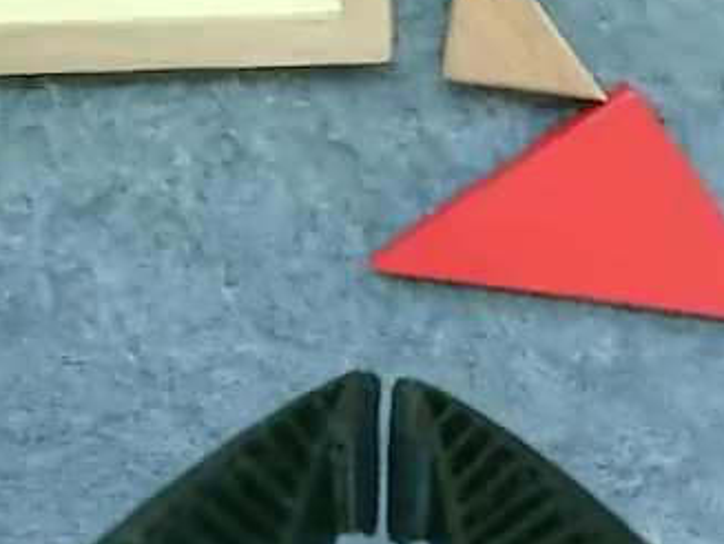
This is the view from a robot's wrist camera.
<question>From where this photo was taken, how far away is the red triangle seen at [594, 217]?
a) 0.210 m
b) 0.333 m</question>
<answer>a) 0.210 m</answer>
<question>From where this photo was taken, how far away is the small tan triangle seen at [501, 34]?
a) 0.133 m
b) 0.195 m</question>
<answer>b) 0.195 m</answer>
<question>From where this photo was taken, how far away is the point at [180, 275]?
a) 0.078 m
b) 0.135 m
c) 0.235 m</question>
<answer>c) 0.235 m</answer>
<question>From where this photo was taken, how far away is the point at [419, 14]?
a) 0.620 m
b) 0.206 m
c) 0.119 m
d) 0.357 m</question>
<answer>b) 0.206 m</answer>
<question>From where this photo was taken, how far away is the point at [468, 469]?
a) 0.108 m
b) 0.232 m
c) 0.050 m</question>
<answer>a) 0.108 m</answer>
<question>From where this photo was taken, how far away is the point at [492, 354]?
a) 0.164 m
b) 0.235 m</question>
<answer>b) 0.235 m</answer>
